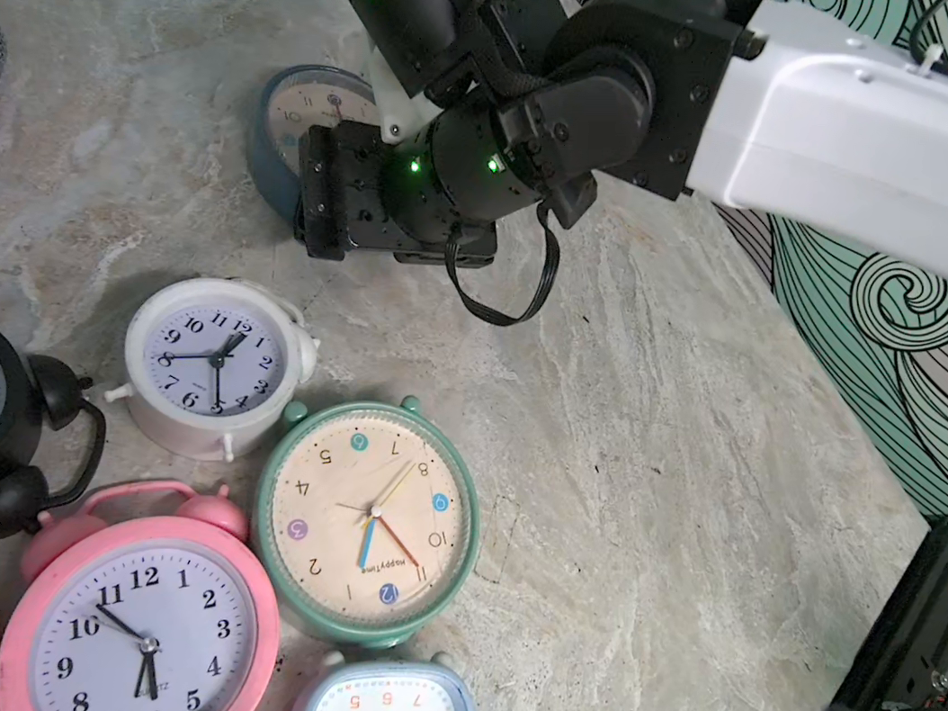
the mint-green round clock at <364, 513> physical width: 12.3 cm
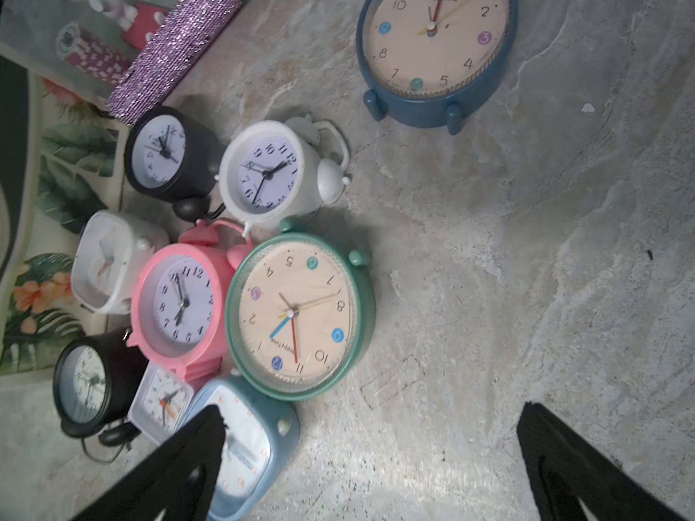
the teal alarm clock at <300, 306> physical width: 13.2 cm
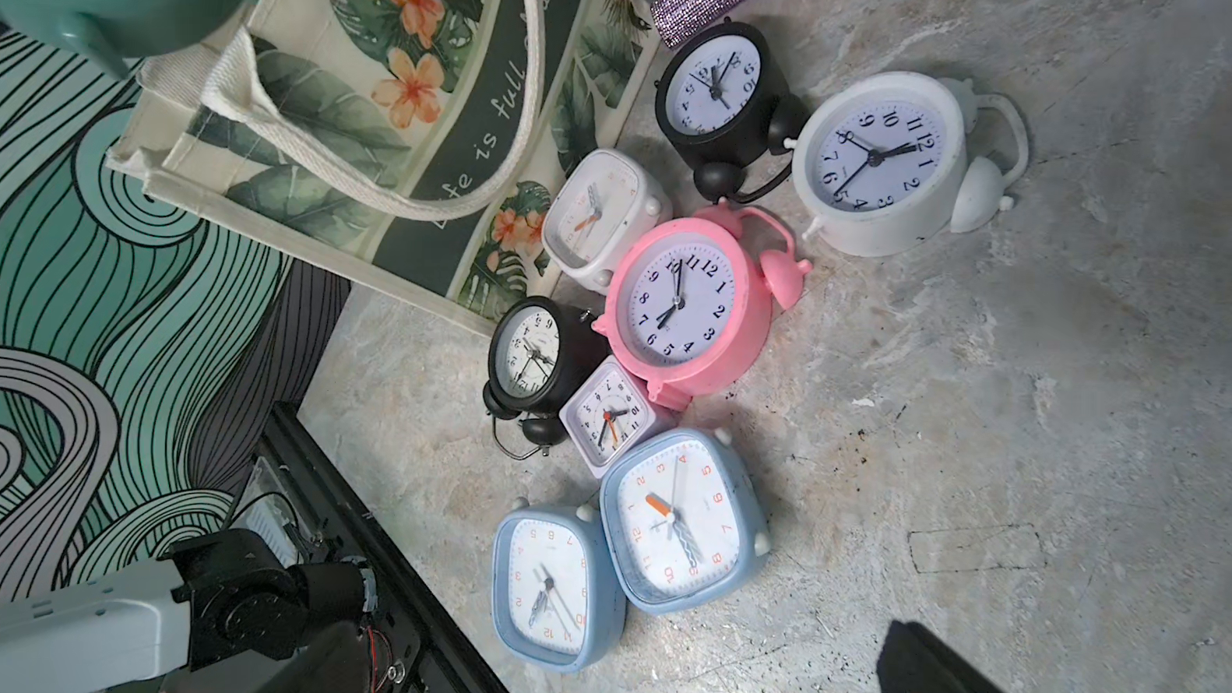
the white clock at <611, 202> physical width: 9.1 cm
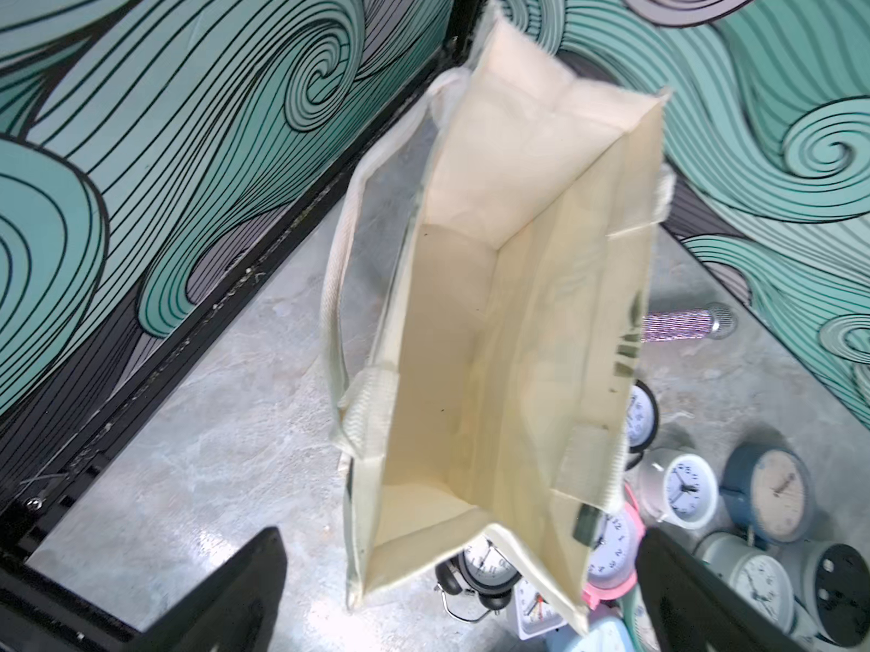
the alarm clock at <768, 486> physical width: 13.9 cm
